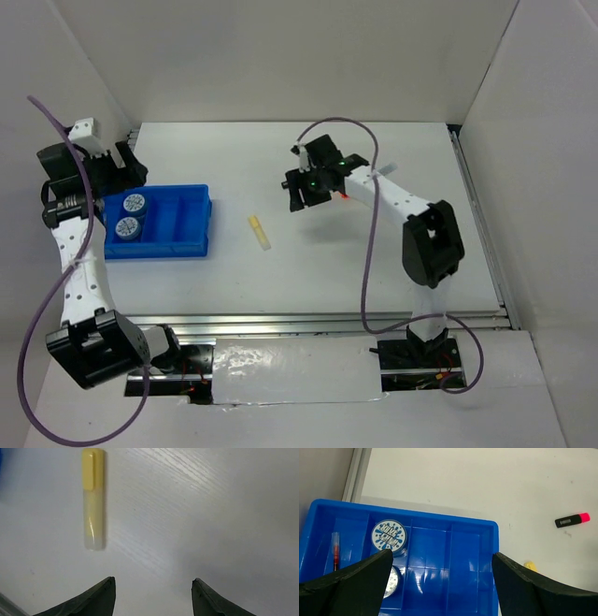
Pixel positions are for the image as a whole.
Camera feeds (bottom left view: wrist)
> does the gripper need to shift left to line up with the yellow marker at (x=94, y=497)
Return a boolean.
True
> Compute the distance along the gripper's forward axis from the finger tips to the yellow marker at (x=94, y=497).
12.7 cm
